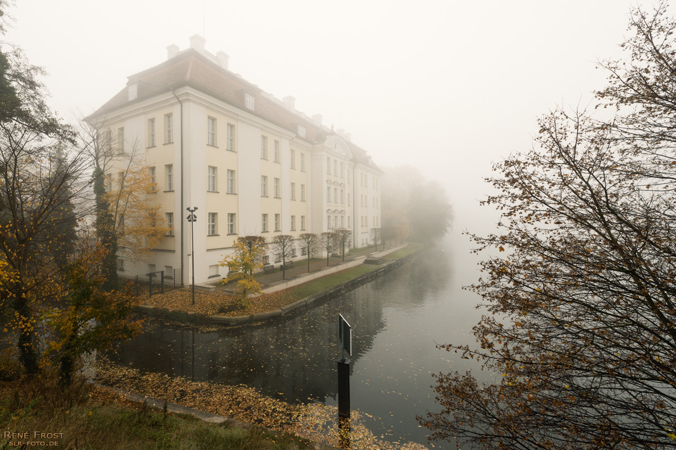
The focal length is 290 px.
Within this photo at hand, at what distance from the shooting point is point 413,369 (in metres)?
8.78

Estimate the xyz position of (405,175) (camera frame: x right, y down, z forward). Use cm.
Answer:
(1537, -1129, 6519)

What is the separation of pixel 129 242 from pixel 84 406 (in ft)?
45.7

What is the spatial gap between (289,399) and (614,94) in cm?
859

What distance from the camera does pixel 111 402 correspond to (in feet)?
18.6

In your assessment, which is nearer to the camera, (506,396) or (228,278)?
(506,396)

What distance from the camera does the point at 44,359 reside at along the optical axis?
5.68 metres

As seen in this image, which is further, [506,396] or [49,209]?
[49,209]

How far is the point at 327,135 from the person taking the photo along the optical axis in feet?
104

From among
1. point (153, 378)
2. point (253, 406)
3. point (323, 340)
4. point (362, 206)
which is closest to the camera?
point (253, 406)

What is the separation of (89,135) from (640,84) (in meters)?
23.3

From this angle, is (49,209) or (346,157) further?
(346,157)

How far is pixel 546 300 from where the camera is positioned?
4.01 meters

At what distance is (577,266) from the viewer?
412cm

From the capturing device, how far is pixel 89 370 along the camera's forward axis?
7918 mm

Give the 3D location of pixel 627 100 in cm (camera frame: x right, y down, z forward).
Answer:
(425, -182, 422)

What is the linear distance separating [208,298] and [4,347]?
6.63m

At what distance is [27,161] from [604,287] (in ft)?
37.1

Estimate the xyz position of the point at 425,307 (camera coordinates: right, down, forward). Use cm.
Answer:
(480, 455, 1588)

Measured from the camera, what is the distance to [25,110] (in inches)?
411

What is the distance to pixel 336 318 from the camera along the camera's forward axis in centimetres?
1369

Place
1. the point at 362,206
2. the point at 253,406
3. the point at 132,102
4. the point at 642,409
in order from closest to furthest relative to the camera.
1. the point at 642,409
2. the point at 253,406
3. the point at 132,102
4. the point at 362,206

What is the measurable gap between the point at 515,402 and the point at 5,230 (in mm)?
9984
